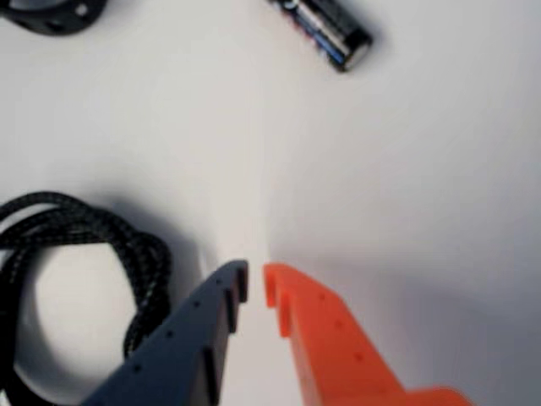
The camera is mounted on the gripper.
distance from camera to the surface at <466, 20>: 14.1 cm
